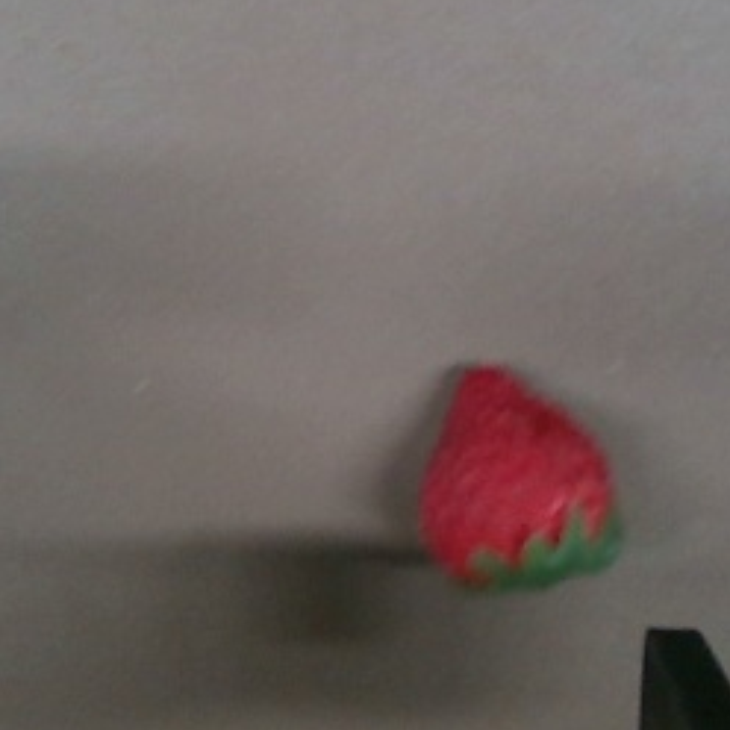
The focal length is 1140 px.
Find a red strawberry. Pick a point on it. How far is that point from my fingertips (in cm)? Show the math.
Where the fingertips would meet: at (308, 691), depth ≈ 16.4 cm
Red strawberry: at (519, 484), depth ≈ 17.6 cm
Forward = object depth - fingertip depth = 17.6 - 16.4 = 1.2 cm
Right of the fingertips ≈ 3.2 cm
Down from the fingertips ≈ -2.8 cm
Straight-line distance = sqrt(forward^2 + right^2 + down^2) = sqrt(1.2^2 + 3.2^2 + (-2.8)^2) = 4.4 cm
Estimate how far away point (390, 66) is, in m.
0.189
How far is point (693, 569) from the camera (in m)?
0.201
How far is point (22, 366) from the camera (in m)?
0.195
